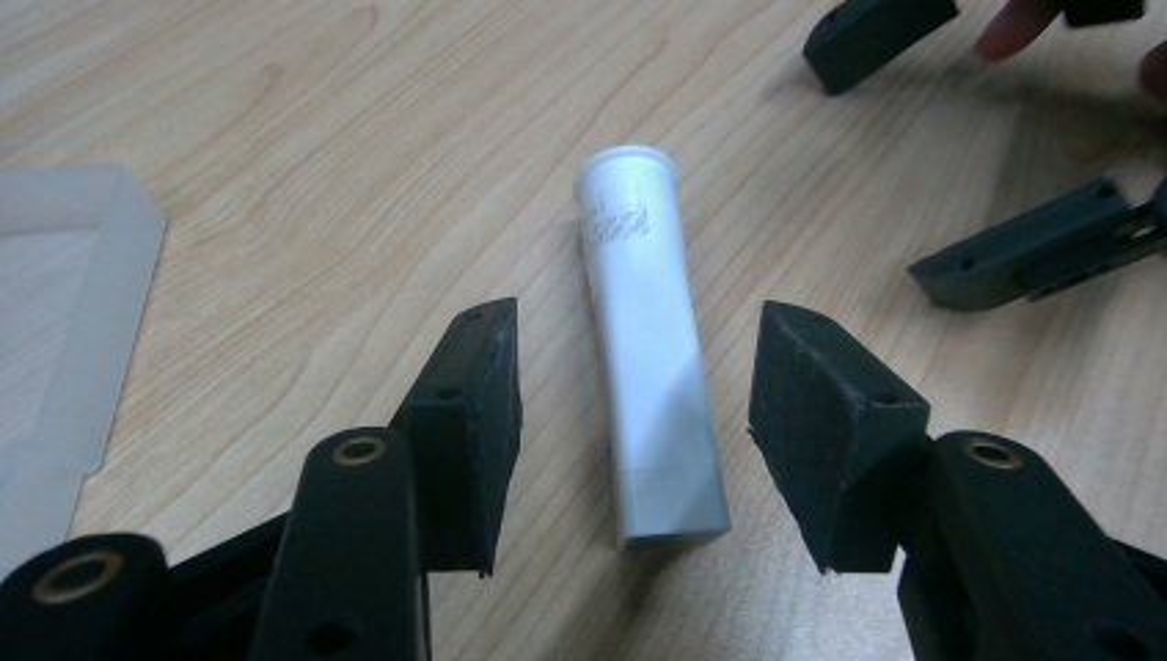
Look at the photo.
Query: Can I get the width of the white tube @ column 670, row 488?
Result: 0.8 inches.
